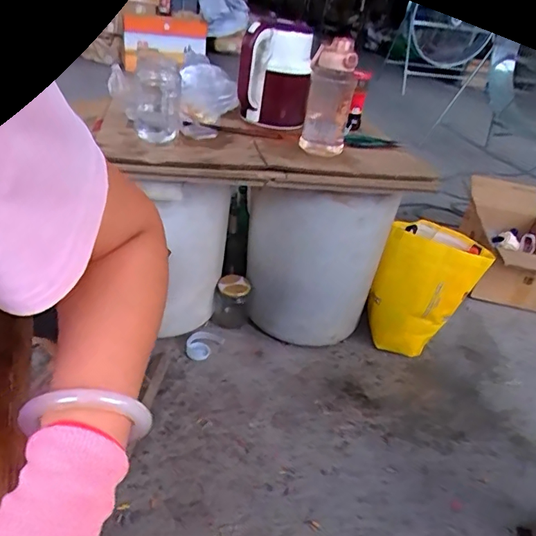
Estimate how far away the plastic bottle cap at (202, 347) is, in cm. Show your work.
Endpoints: (186, 342), (223, 342)
Real size ≈ 9.5 cm
Apparent size = 223 - 186 = 37 px
Focal length ≈ 490 px
Depth = focal length * real size / apparent size = 490 * 9.5 / 37 = 125.8 cm
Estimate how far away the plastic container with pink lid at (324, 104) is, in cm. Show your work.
Endpoints: (340, 37), (320, 156)
Real size ≈ 26.6 cm
Apparent size = sqrt((340 - 320)^2 + (156 - 37)^2) = 121 px
Depth = focal length * real size / apparent size = 490 * 26.6 / 121 = 107.7 cm
